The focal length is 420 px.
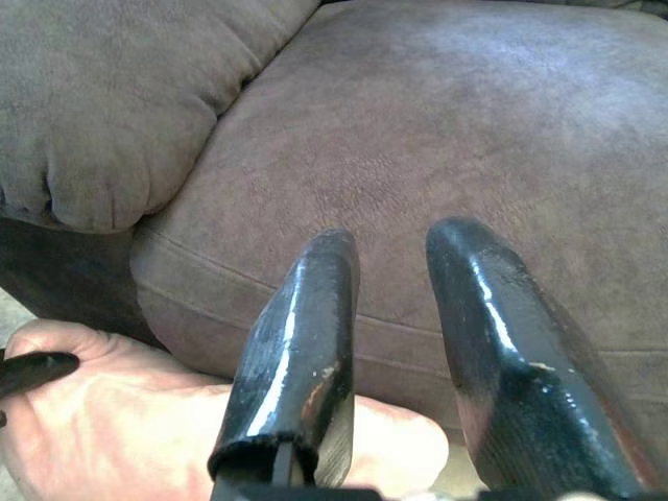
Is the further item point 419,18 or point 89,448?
point 419,18

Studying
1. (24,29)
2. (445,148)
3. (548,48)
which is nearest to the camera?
(24,29)

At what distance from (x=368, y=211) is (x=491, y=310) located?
0.232 m

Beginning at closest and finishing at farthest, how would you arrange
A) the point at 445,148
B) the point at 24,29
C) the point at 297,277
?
the point at 297,277
the point at 24,29
the point at 445,148

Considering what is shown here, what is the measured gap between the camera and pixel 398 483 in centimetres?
30.0

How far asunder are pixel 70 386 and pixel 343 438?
0.361 metres

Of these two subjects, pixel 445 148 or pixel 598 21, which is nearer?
pixel 445 148

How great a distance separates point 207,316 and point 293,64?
25.8 cm

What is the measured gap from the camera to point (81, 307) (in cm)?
41.1

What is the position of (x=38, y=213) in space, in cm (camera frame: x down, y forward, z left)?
(-1.8, 25.0, 17.6)

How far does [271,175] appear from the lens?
312 mm

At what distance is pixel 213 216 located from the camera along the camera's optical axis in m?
0.304

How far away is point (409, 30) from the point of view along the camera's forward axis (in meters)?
0.443

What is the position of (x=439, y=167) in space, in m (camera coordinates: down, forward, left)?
(-0.055, 0.300, -0.078)

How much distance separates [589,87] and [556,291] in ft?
0.639

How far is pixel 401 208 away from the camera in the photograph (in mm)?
290

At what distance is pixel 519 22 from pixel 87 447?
581 millimetres

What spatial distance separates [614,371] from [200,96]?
0.352 metres

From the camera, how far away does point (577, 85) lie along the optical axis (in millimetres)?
350

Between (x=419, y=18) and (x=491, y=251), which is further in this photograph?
(x=419, y=18)

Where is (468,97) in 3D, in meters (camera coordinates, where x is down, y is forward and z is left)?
(-0.119, 0.341, -0.112)

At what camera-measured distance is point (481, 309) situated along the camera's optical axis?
2.50 inches

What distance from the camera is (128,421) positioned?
0.329 metres
